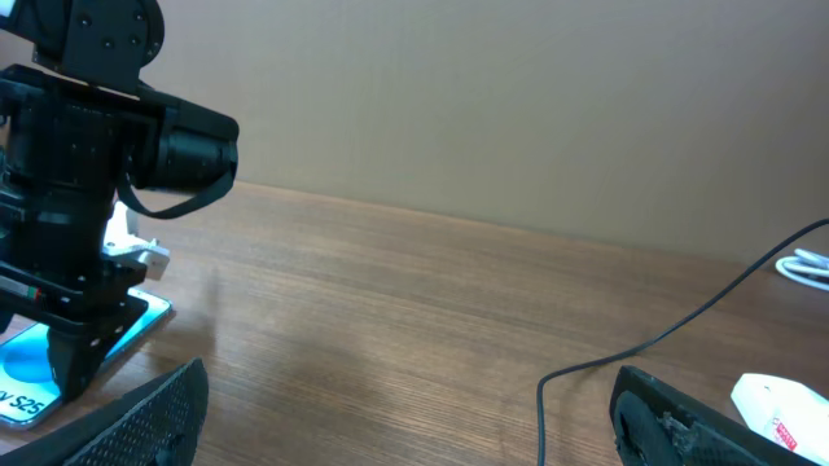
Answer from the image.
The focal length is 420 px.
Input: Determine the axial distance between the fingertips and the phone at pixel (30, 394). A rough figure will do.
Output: Around 0.14 metres forward.
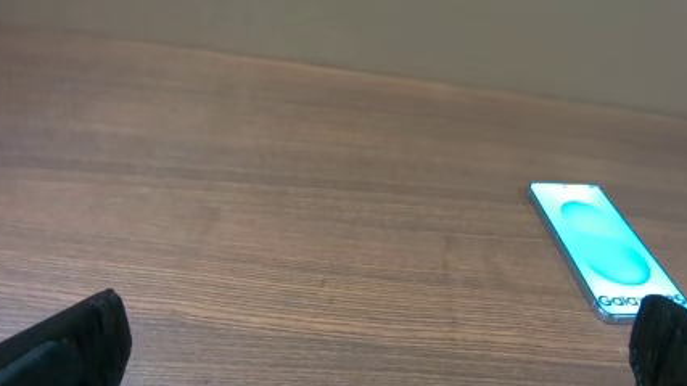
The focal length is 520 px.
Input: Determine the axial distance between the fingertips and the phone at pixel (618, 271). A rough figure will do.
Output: Around 0.22 metres forward.
